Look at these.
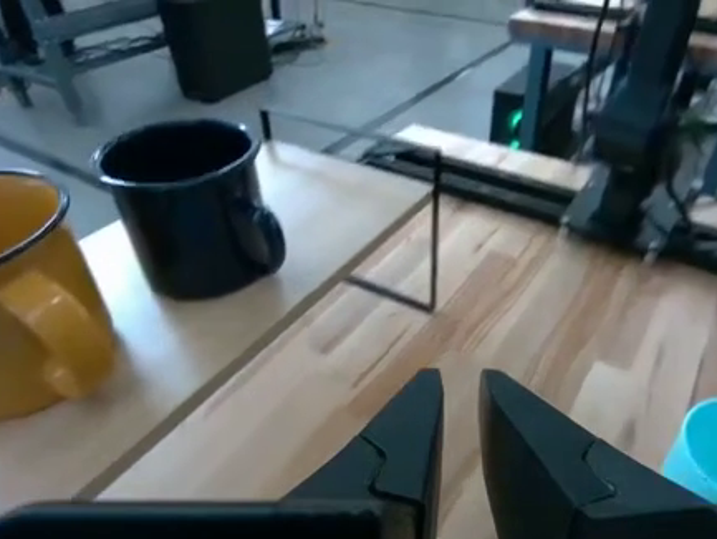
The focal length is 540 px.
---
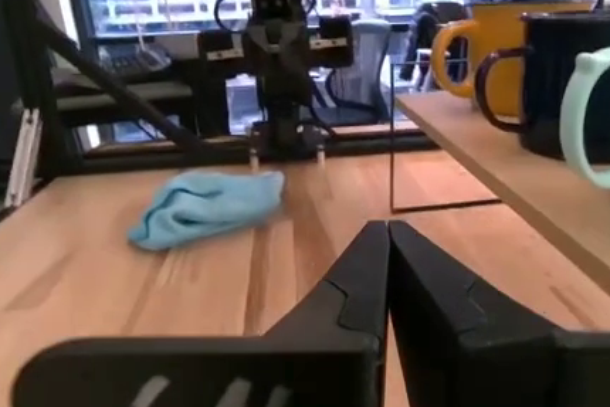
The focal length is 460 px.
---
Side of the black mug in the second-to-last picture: left.
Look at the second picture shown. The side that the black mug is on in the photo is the right.
